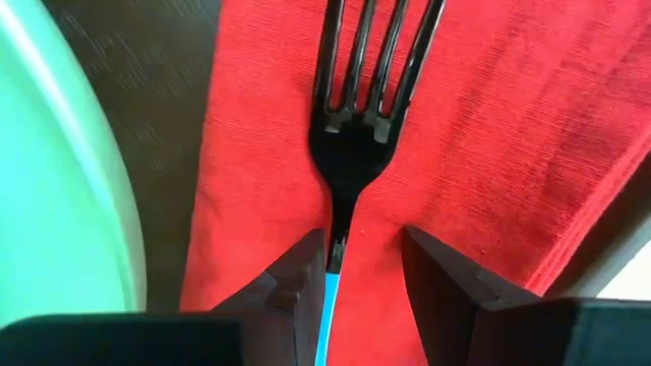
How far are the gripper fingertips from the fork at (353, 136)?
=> Estimated at 3.7 cm.
